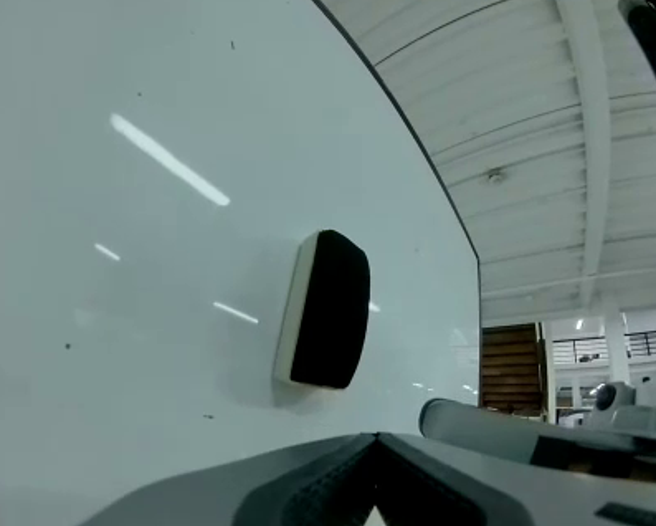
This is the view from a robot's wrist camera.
I want to know how far the surface at 513,177 is from the surface at 463,164.
0.36 meters
I want to know how far the surface at 542,268 is from the surface at 508,177.
1.16 meters
I want to know how far the surface at 466,144 is from the surface at 428,113.
0.30 meters
